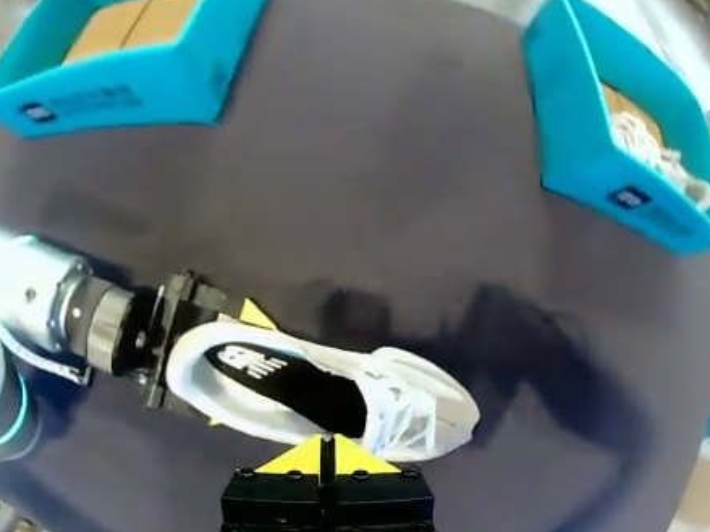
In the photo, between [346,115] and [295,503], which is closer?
[295,503]

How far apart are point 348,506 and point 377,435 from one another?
0.175 m

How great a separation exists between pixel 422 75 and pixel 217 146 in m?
0.273

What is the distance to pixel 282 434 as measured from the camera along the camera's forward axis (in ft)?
0.806

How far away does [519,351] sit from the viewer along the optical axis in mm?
358

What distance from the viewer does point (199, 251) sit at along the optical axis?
0.337 metres

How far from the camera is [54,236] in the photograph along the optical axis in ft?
1.044

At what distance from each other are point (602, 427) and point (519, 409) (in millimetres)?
176

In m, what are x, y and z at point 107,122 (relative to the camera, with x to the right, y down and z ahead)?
(-0.314, -0.204, 0.332)

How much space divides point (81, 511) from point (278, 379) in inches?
15.42

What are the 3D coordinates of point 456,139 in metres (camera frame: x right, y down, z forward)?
(0.124, -0.156, 0.384)

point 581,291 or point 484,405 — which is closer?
point 484,405

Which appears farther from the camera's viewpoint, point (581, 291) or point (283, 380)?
point (581, 291)

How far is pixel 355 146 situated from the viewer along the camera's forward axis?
36.9cm

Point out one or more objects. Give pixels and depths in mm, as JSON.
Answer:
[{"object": "white sneaker", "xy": [340, 393], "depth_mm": 291}, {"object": "dark table", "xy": [403, 175], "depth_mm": 370}]

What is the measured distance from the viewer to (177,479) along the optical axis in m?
0.296

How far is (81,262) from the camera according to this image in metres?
0.243

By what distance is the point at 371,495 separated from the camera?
2.85 inches
